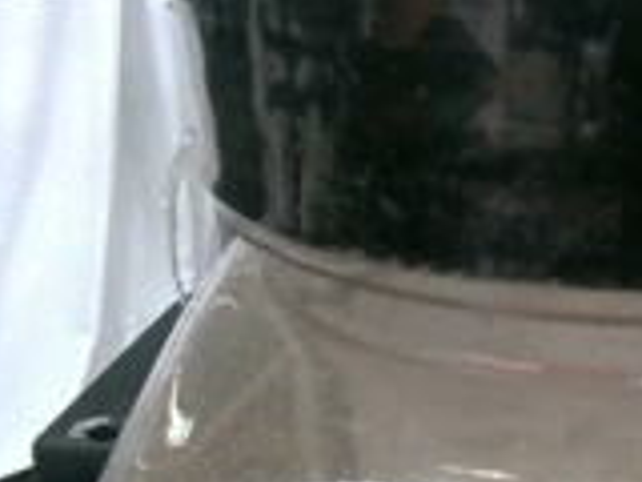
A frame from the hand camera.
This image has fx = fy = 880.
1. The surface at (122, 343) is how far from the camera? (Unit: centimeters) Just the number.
190.5
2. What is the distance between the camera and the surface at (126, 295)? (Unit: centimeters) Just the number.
189.0
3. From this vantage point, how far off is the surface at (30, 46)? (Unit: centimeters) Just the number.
177.7
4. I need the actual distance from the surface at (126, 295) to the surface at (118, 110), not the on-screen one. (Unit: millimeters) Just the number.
371
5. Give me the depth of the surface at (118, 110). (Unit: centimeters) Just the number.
180.3
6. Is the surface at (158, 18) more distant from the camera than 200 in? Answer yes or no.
no
